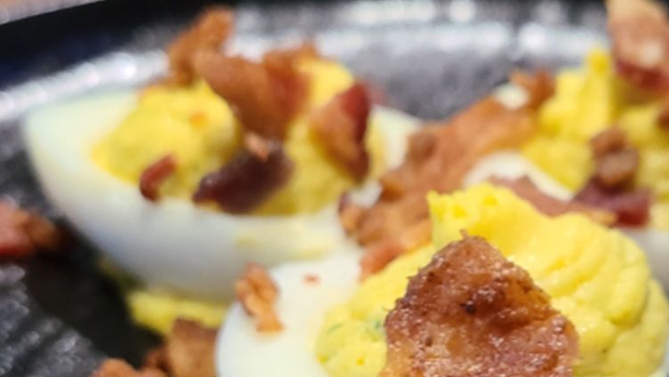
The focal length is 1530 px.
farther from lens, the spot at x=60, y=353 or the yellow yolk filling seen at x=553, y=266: spot at x=60, y=353
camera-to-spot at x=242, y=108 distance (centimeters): 18.3
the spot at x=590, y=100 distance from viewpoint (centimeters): 19.9
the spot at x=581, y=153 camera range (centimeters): 19.8
